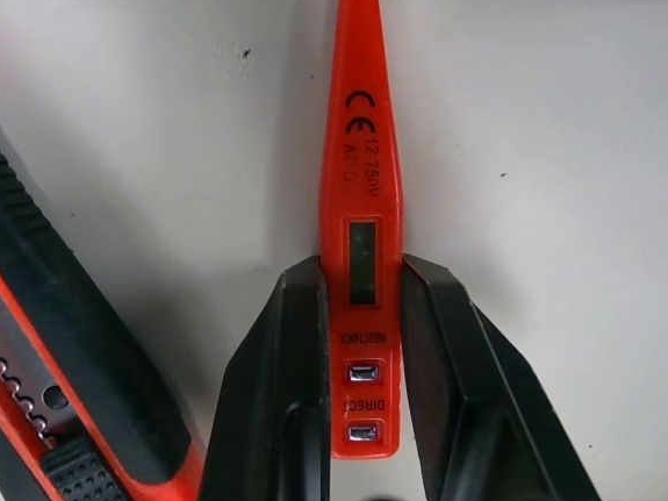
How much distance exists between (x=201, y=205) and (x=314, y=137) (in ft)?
0.09

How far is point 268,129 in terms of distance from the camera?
0.09 m

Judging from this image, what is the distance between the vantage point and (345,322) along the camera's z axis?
93mm

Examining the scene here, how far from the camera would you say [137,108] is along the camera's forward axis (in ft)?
0.29

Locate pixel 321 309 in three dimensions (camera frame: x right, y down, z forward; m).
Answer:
(-0.002, 0.010, 0.076)

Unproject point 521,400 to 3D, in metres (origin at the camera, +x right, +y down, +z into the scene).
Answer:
(0.026, 0.021, 0.064)

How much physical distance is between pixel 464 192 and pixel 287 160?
0.04 m

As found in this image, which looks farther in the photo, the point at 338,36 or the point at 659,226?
the point at 659,226

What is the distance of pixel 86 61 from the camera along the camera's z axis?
85 millimetres

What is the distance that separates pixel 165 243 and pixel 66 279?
2.0cm

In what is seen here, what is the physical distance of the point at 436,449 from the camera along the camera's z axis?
2.75 inches

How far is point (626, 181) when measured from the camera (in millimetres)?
102

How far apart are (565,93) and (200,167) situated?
0.07 meters

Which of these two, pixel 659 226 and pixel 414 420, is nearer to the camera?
pixel 414 420

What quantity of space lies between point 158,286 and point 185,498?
4.6 cm

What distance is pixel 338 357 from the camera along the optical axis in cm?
9.5

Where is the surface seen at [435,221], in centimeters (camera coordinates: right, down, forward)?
(2.1, -0.6, 9.6)

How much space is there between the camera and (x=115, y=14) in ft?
0.27

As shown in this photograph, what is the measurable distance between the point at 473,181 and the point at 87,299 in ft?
0.27

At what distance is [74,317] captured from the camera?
88 mm

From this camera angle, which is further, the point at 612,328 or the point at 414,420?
the point at 612,328
